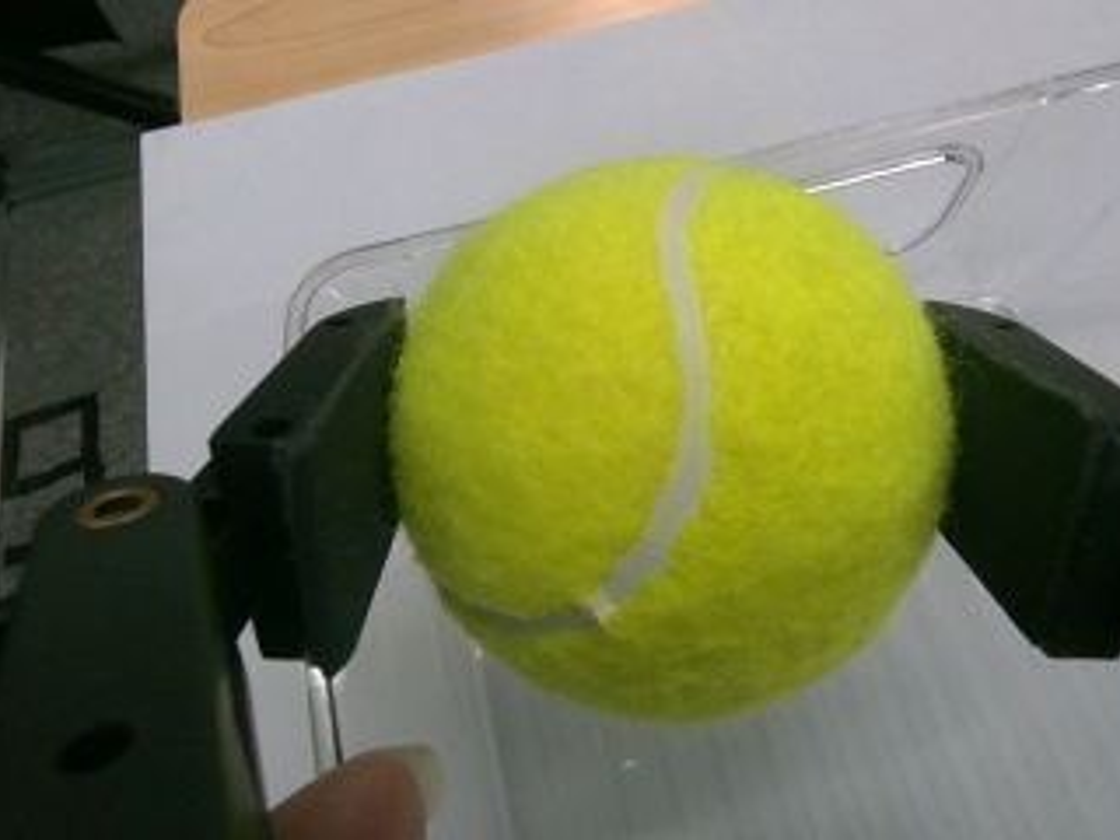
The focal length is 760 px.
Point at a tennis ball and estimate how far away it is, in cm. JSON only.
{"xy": [670, 411], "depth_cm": 7.8}
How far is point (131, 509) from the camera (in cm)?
7.4
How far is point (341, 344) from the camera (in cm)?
9.3
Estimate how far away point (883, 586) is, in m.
0.087
